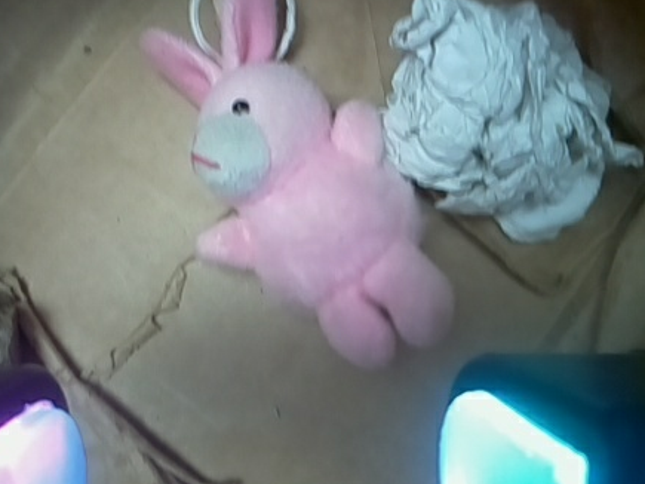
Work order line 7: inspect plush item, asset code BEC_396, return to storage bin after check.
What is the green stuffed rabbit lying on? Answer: The rabbit is pink, not green; it's lying on brown cardboard.
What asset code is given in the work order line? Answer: BEC_396
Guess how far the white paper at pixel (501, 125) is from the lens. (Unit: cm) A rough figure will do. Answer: ~11 cm
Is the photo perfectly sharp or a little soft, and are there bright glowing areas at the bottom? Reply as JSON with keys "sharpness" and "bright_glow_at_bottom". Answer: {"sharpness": "a little soft", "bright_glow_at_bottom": true}
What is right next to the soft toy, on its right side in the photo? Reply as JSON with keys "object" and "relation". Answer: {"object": "crumpled white paper", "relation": "next to the soft toy, on its right"}
